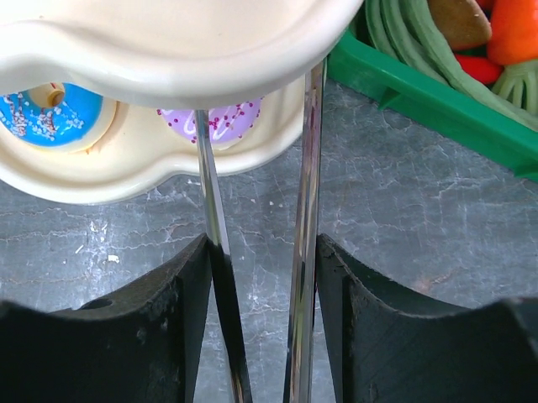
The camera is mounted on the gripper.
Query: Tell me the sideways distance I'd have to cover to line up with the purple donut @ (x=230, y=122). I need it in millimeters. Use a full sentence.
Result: Seen from the wrist camera, the purple donut @ (x=230, y=122) is offset from the fingertips by 20 mm left.
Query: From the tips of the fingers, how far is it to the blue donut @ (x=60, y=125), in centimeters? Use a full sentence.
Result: The distance separating the blue donut @ (x=60, y=125) from the fingertips is 14.2 cm.
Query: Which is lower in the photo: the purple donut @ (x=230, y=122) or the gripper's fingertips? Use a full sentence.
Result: The gripper's fingertips are lower in the photo.
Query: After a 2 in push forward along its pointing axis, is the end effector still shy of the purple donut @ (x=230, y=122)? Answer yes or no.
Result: Yes.
